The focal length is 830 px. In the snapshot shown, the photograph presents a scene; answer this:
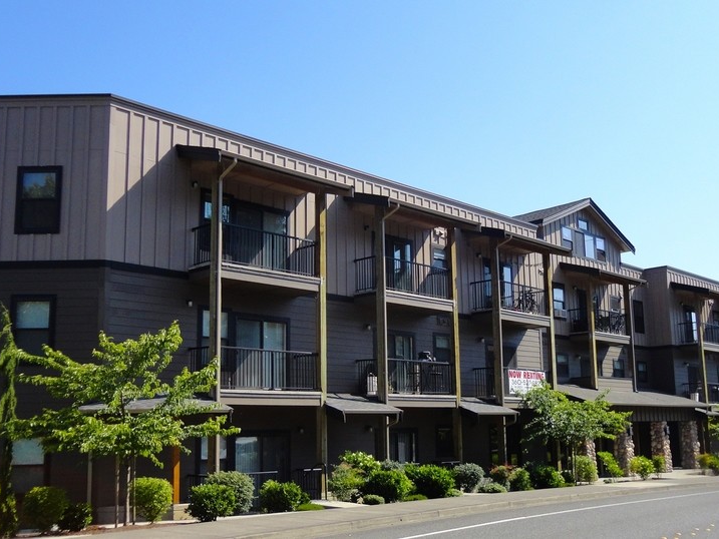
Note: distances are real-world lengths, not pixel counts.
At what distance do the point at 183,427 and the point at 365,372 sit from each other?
1008 centimetres

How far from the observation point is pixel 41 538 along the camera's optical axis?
51.4 feet

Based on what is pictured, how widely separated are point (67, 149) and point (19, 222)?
2.21 m

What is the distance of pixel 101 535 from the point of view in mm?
15519

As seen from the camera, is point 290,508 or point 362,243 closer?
point 290,508

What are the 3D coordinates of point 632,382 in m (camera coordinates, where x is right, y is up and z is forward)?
(13.58, -5.61, 41.33)

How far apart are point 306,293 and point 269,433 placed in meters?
4.17

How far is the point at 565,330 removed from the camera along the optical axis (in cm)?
3858

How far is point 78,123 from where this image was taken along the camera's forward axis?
849 inches

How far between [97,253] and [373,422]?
10.4 meters

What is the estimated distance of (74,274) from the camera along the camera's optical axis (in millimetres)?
20875

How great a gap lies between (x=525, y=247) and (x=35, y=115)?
19.2 metres

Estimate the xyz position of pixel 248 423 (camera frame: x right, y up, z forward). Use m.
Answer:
(-3.11, -4.31, 23.39)

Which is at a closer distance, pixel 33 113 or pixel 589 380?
pixel 33 113

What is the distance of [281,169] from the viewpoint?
75.1 ft

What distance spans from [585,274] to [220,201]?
72.9 ft

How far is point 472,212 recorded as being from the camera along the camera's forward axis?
32.0 metres

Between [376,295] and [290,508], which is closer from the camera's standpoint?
[290,508]

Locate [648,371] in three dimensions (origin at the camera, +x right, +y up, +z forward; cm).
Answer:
(1602, -565, 4604)

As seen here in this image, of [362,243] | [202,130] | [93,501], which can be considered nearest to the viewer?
[93,501]

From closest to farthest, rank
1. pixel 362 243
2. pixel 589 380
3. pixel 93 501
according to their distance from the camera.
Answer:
pixel 93 501 → pixel 362 243 → pixel 589 380

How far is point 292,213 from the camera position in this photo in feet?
84.0

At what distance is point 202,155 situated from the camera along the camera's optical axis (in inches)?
861
